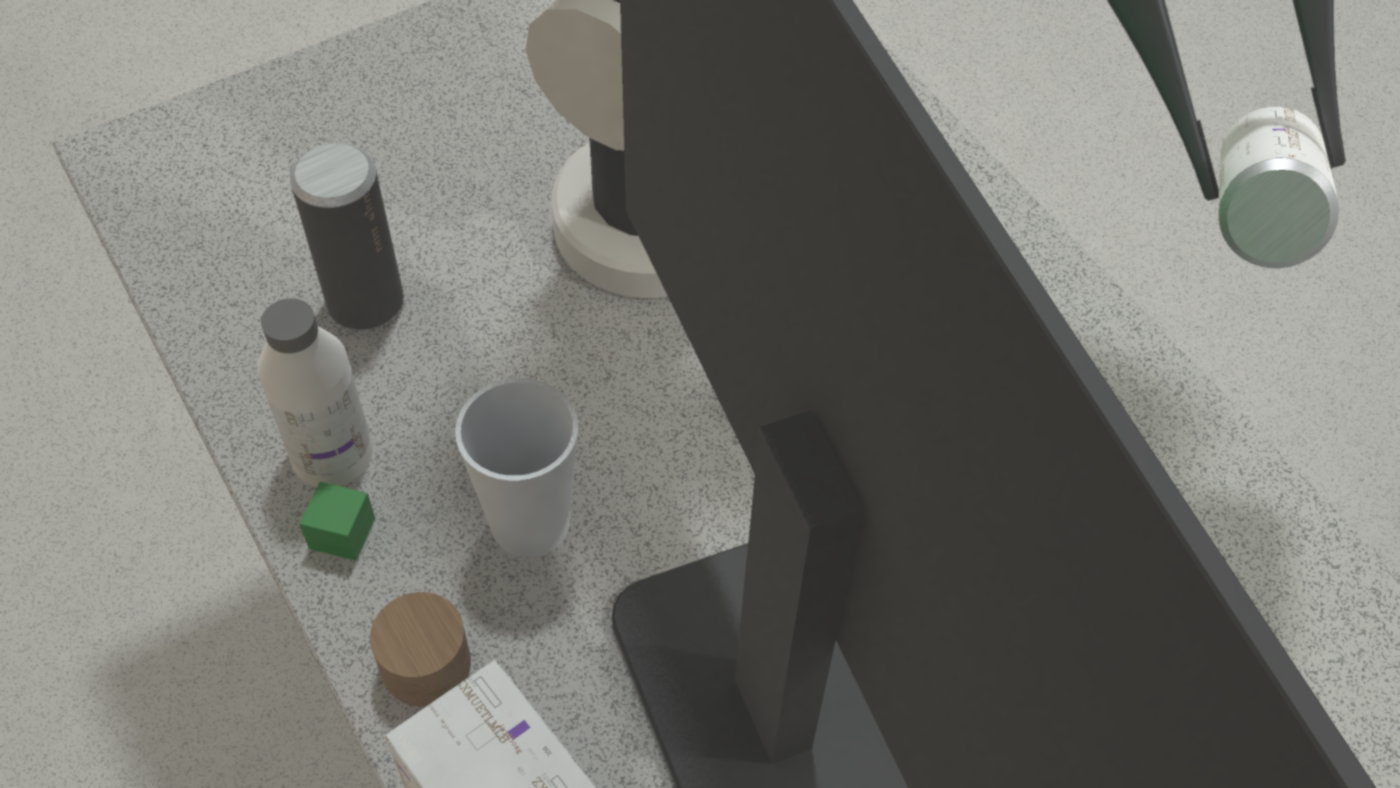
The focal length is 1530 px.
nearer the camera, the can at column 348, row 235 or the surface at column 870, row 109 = the surface at column 870, row 109
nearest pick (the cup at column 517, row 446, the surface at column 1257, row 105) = the cup at column 517, row 446
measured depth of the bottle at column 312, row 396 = 89.3 centimetres
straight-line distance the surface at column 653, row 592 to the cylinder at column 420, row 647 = 14.5 centimetres
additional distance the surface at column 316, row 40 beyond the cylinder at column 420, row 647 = 125.1 centimetres
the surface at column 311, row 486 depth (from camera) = 97.4 centimetres
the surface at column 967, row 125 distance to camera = 205.3 centimetres
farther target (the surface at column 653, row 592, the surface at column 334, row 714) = the surface at column 334, row 714
